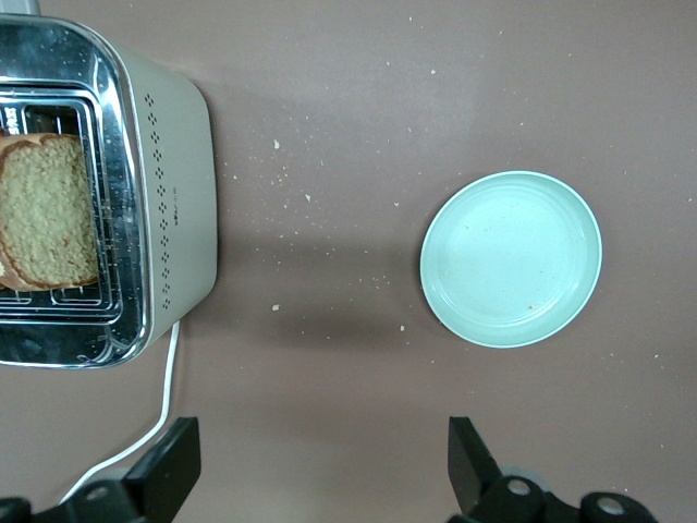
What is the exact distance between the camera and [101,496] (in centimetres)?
10.1

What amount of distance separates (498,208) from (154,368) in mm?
452

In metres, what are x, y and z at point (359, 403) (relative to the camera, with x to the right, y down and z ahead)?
(0.010, 0.173, 0.531)

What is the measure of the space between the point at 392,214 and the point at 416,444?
29.9cm

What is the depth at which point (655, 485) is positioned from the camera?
556 millimetres

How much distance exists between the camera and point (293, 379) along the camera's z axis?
52.4 cm

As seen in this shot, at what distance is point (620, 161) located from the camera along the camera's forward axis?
0.458 meters

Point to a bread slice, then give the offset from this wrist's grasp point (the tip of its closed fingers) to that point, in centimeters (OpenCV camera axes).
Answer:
[46,213], offset (-19.5, -9.8, 11.7)

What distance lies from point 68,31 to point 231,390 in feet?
1.323

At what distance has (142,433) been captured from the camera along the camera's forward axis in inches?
21.32

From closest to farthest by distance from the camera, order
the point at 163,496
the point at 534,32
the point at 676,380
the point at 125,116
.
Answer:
the point at 163,496 < the point at 125,116 < the point at 534,32 < the point at 676,380

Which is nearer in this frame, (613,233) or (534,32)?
(534,32)

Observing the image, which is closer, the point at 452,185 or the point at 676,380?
the point at 452,185

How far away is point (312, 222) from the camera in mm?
477

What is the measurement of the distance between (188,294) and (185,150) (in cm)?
13.2

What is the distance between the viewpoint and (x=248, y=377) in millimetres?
523

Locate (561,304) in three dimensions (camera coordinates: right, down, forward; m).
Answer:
(0.243, 0.044, 0.488)

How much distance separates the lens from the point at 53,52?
0.879 ft
